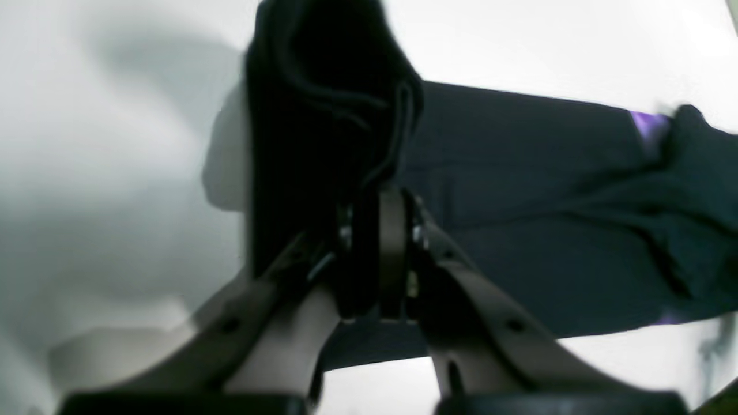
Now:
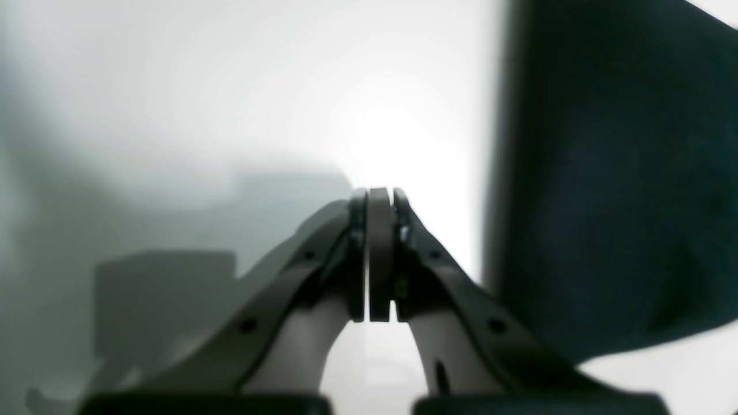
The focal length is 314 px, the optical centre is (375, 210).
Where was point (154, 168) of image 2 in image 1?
[190, 231]
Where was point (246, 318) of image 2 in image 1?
on the gripper
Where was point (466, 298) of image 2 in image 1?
on the gripper
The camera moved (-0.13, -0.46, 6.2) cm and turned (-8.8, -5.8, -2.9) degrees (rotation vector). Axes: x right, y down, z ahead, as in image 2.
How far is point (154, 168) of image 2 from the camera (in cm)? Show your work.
In image 1: (190, 231)
Lens distortion: small
With the camera's turn undone = (190, 231) rotated by (8.8, 5.8, 2.9) degrees = (230, 175)
Shift in x = 230 - 154 = 76 px
Pixels from centre = 230 - 375 = -145 px
Depth = (focal length * move right - pixels from centre * move ahead) / shift = (314 * (-0.13) - (-145) * 6.2) / 76 = (-40.82 - (-899)) / 76 = 858.18 / 76 = 11.3 cm
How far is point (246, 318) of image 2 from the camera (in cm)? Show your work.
In image 1: it moves with the camera, so can't triangulate
Depth by eye ~ 6.5 cm
